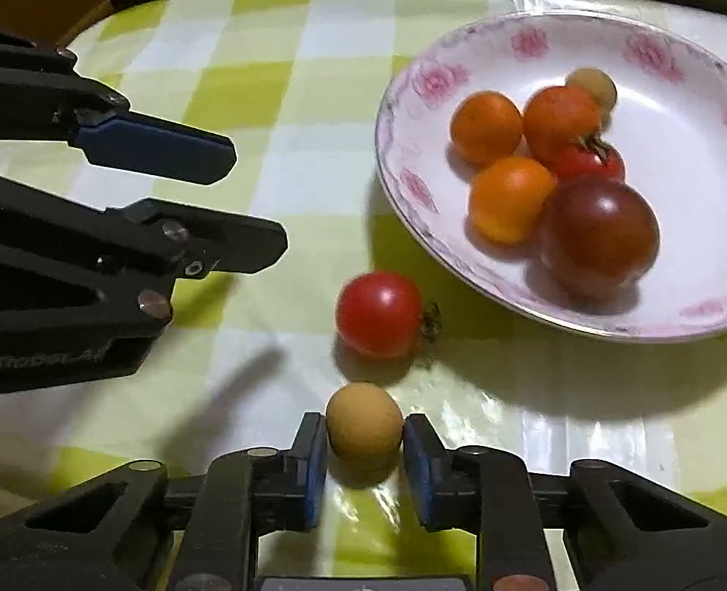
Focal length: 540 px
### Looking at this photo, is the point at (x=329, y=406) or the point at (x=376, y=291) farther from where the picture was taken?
the point at (x=376, y=291)

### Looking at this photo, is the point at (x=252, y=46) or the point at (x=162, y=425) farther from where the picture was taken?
the point at (x=252, y=46)

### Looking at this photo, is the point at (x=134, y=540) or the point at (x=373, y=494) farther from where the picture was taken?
the point at (x=373, y=494)

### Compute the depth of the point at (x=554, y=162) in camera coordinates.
20.8 centimetres

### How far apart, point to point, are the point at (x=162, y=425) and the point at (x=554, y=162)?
18.5 centimetres

